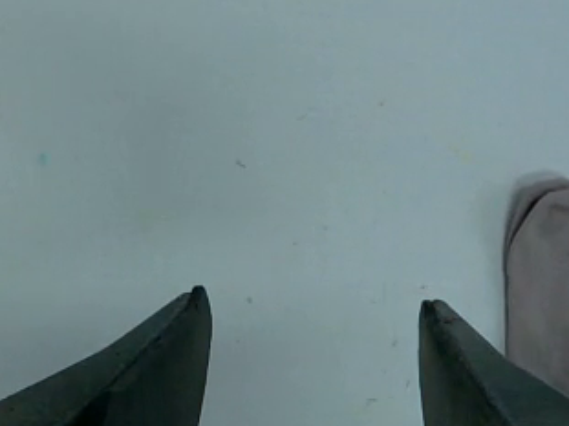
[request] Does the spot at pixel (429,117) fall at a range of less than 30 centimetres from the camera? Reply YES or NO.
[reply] NO
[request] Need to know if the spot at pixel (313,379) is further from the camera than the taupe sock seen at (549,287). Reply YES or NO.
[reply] NO
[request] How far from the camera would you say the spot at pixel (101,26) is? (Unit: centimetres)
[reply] 37.4
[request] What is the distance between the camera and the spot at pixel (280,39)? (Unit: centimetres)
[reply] 42.3
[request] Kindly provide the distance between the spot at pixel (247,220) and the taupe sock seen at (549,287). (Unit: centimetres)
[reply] 23.7
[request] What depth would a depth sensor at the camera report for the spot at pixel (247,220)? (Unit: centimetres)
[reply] 40.5
